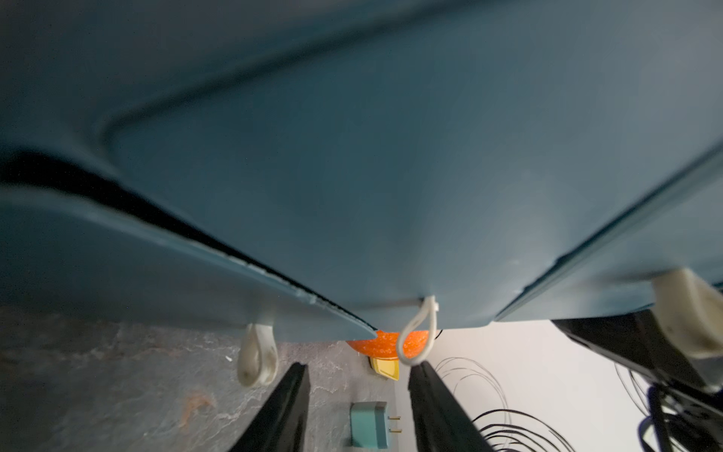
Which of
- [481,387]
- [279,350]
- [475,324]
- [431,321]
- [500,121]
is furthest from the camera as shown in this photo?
[481,387]

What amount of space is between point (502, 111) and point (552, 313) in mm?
164

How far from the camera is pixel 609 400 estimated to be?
57.3 cm

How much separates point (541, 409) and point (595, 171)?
2.608ft

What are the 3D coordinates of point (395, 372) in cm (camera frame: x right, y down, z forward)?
(8.6, 32.3, 60.5)

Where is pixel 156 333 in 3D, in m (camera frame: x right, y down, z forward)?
(-0.085, 0.041, 0.106)

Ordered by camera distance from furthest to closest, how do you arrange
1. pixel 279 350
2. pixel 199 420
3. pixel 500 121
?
1. pixel 279 350
2. pixel 199 420
3. pixel 500 121

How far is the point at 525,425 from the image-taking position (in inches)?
23.28

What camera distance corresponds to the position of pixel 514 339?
0.675 meters

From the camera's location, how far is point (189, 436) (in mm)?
114

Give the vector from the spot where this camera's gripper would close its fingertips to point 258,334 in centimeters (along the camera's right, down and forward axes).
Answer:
(-4.2, -0.9, 1.1)

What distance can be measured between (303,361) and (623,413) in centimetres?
77.1

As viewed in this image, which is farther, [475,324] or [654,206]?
[475,324]

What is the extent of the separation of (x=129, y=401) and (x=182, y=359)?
0.023 m

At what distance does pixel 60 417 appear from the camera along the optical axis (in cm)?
7.6

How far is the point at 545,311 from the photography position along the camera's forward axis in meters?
0.141

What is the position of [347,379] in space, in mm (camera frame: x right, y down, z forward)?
(-15, 179, 319)

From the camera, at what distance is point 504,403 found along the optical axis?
24.38 inches

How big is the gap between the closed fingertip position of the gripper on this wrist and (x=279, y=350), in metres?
0.117

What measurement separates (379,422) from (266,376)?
26.4 centimetres

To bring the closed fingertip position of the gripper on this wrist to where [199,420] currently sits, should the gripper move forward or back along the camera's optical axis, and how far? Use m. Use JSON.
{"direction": "forward", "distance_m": 0.025}

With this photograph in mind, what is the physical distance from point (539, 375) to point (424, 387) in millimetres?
758

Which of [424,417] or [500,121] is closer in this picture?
[500,121]

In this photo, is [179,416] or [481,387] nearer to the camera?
[179,416]

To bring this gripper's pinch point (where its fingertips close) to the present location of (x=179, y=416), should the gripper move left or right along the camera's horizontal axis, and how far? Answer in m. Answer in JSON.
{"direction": "left", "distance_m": 0.079}

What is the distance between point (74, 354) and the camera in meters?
0.081

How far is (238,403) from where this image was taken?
14.4 centimetres
